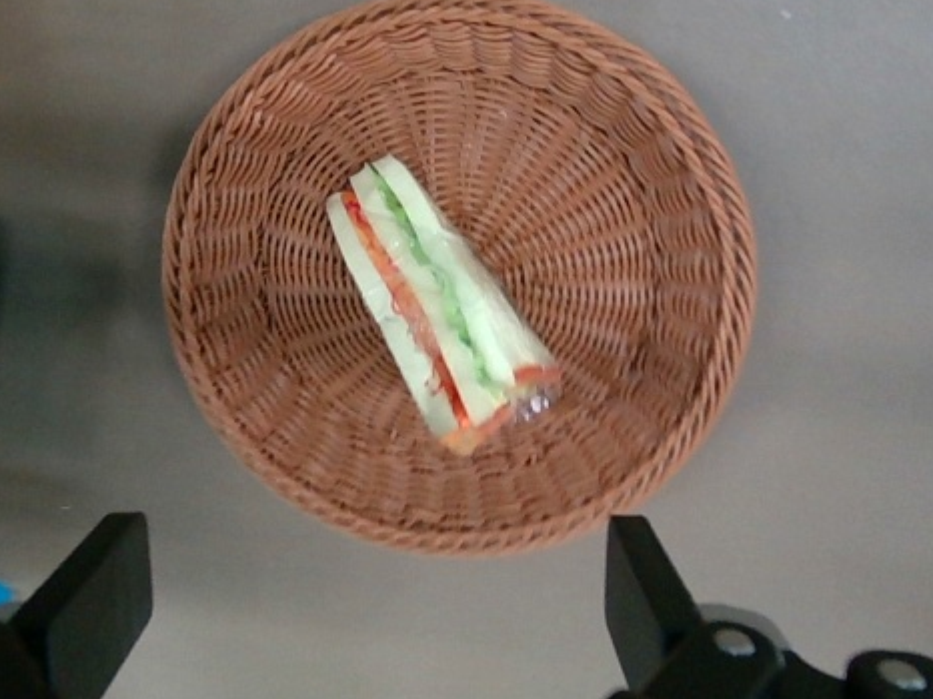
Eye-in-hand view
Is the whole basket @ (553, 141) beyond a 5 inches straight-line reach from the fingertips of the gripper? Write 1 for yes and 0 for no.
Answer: 1
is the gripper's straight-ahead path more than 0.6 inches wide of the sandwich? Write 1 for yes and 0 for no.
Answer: 1
